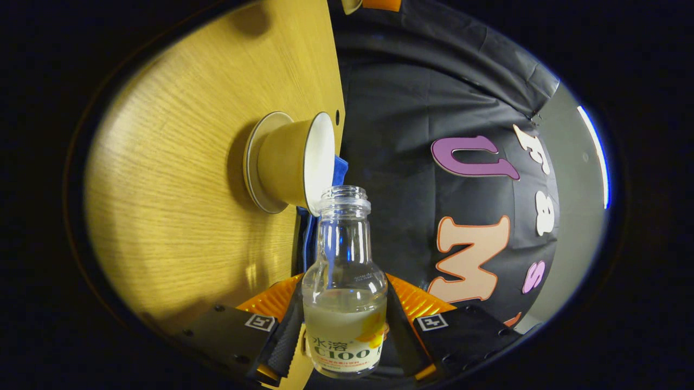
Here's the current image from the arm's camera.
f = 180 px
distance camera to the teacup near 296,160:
0.091 metres
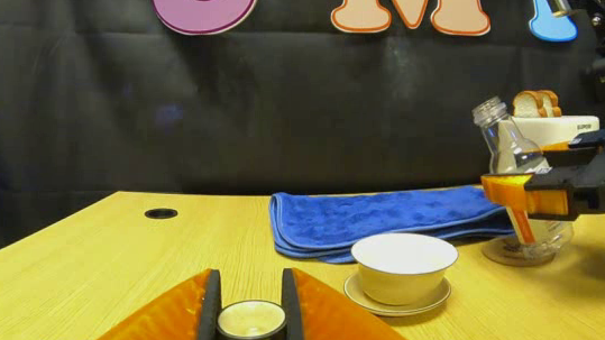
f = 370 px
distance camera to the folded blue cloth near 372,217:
0.450 metres
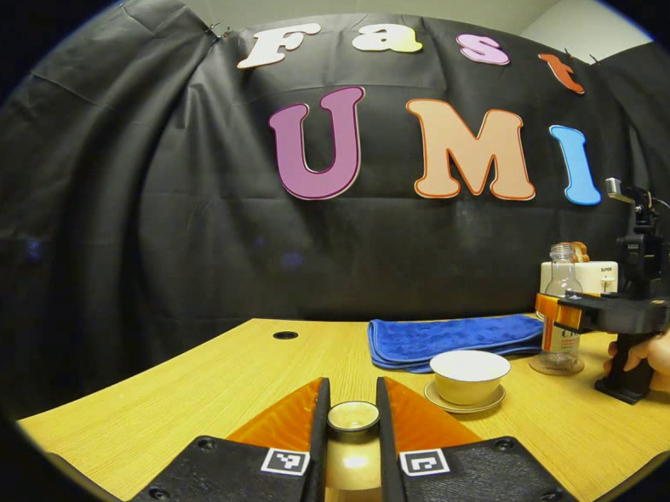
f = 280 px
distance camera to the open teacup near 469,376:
0.213 metres
